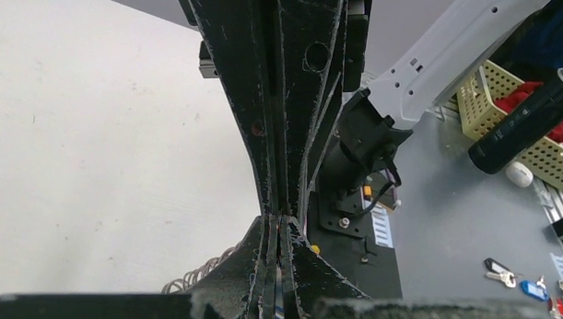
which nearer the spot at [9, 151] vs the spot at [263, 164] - The spot at [263, 164].
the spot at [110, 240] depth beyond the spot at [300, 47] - 273 millimetres.
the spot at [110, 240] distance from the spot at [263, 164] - 316 millimetres.
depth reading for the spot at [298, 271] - 90 millimetres.
